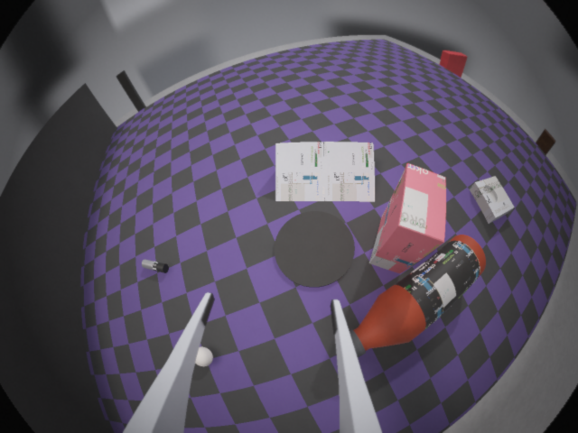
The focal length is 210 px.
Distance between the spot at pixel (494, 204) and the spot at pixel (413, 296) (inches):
9.8 in
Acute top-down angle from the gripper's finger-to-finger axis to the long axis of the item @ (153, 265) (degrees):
4 degrees
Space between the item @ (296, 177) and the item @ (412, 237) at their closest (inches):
1.0 in
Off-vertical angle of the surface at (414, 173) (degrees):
90 degrees
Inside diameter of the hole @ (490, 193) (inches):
1.4 in
